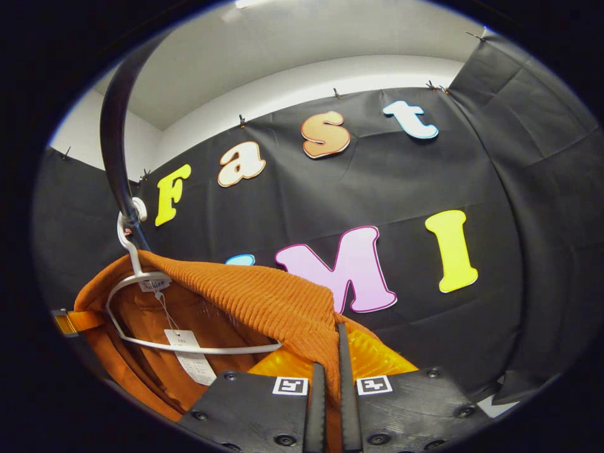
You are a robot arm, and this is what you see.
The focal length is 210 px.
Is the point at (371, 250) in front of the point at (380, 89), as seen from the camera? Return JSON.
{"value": true}
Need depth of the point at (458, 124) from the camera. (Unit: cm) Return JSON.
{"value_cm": 58.4}
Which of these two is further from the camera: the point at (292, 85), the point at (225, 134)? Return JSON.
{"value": "point at (292, 85)"}
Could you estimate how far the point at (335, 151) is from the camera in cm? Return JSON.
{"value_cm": 69.7}
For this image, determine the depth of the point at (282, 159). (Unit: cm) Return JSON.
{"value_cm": 74.6}
